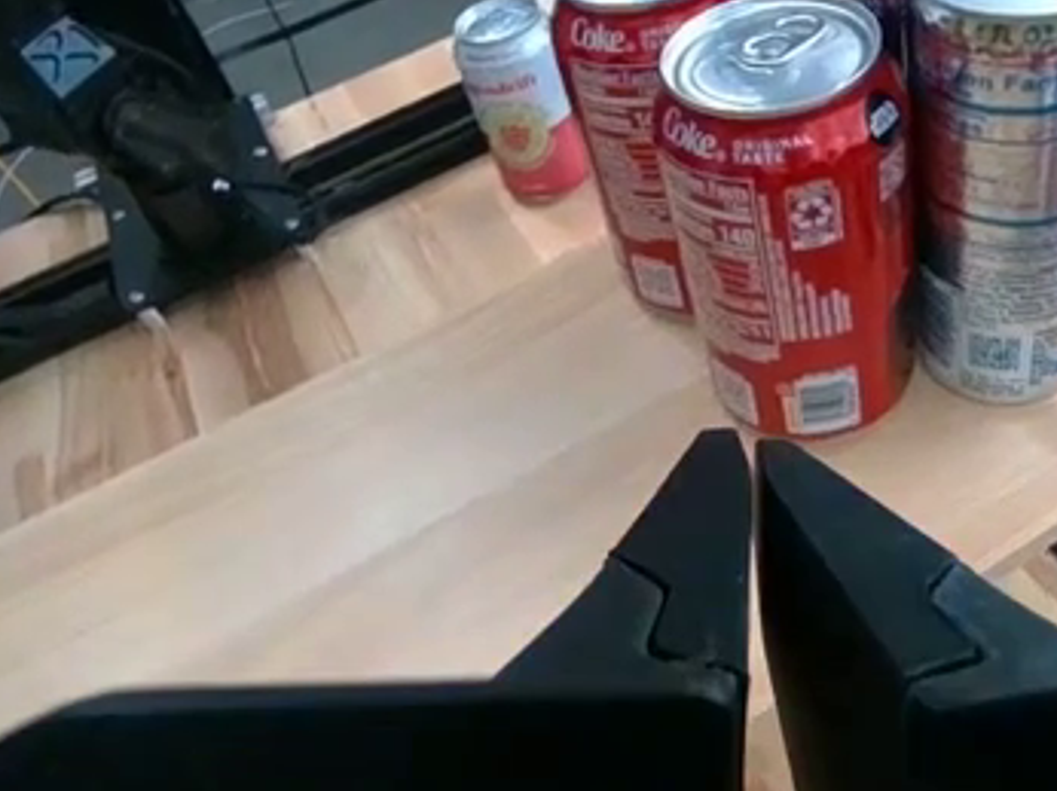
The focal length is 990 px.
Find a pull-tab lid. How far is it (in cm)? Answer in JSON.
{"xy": [774, 53], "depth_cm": 24.0}
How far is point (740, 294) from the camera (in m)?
0.262
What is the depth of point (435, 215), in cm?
67.5
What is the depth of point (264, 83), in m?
2.635
